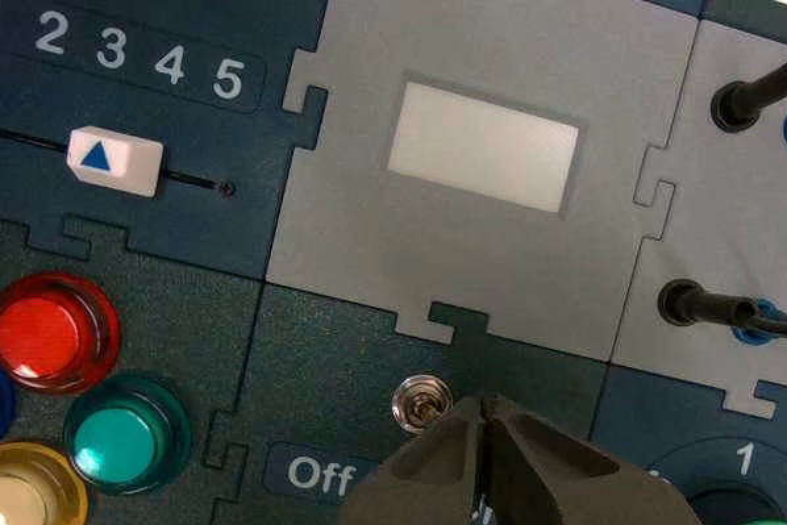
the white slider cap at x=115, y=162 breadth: 1.4 centimetres
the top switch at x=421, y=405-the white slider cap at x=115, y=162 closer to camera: the white slider cap
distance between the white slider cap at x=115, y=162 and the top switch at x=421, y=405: 9.9 centimetres
